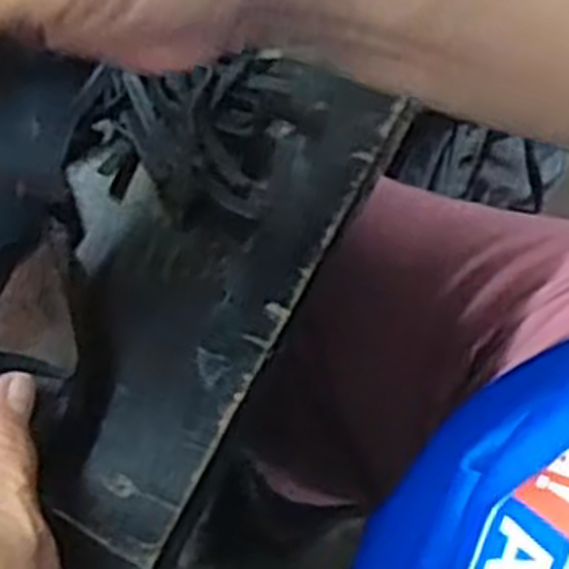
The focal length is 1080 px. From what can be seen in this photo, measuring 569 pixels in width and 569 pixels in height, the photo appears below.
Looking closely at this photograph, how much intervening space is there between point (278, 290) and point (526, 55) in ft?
0.372

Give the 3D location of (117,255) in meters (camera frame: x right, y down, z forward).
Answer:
(-0.057, -0.010, 0.367)

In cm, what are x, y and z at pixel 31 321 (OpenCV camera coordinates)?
(-8.0, 1.2, 33.4)

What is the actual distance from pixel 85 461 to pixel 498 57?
0.571ft

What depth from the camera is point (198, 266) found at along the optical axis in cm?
36.6

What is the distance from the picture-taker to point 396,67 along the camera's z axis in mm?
299

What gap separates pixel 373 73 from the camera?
303 mm

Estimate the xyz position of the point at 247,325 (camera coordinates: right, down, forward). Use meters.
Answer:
(-0.013, 0.014, 0.359)

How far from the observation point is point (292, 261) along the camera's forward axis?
36.8 cm

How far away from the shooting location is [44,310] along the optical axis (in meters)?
0.337

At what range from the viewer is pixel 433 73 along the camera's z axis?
0.303 metres

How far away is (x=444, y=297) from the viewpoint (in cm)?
54.8

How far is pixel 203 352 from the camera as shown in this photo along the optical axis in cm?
35.5

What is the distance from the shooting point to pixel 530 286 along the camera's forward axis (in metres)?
0.521

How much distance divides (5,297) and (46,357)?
0.024 meters

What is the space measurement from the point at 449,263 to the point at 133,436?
0.261 metres
